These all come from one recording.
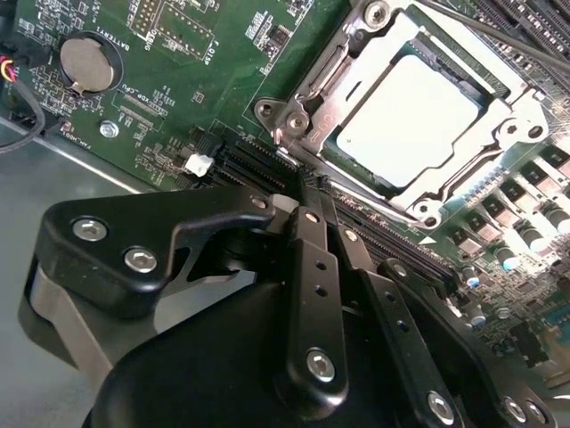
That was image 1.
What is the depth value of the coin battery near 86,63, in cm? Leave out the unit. 13.2
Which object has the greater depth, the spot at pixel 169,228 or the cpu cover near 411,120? cpu cover near 411,120
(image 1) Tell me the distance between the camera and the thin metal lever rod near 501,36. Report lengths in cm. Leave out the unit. 12.2
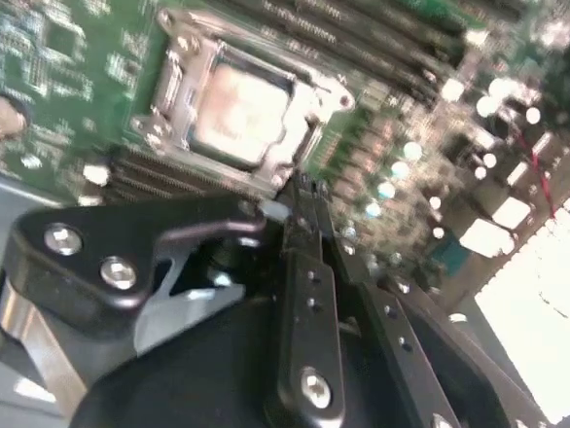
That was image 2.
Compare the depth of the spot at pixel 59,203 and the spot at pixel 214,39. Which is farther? spot at pixel 59,203
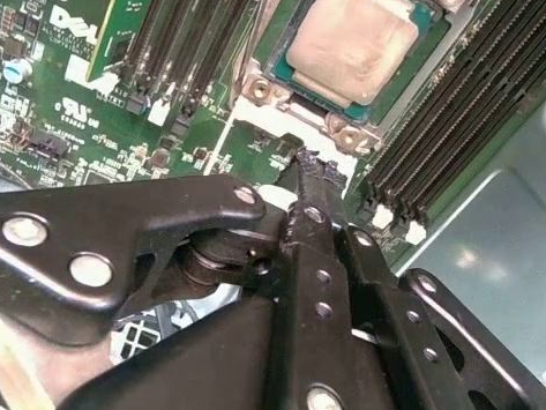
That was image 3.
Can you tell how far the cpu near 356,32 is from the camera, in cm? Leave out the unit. 18.2
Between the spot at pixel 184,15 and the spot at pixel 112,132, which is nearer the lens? spot at pixel 184,15
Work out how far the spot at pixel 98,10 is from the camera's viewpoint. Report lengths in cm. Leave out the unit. 18.7
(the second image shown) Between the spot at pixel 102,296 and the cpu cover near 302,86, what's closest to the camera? spot at pixel 102,296
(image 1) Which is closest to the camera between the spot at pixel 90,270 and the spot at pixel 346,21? spot at pixel 90,270
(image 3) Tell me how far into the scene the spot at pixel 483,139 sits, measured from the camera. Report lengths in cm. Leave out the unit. 21.1
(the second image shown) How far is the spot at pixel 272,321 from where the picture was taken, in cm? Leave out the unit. 7.9
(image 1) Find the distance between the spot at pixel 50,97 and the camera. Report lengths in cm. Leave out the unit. 14.7
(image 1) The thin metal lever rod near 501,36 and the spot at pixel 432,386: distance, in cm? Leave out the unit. 11.9
